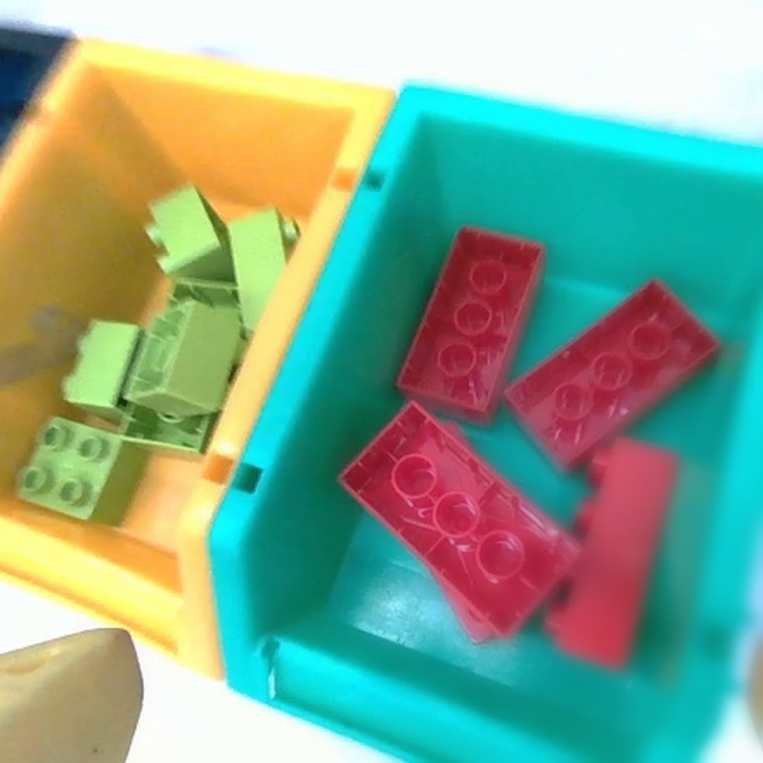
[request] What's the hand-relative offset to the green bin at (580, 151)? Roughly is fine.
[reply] 38 millimeters to the right, then 55 millimeters up, then 128 millimeters forward.
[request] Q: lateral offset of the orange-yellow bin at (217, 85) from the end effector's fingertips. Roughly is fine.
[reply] 72 millimeters to the left.
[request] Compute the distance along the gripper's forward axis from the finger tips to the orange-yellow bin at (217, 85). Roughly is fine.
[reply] 173 millimeters.
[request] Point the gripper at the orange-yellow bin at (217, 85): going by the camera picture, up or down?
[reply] Up.
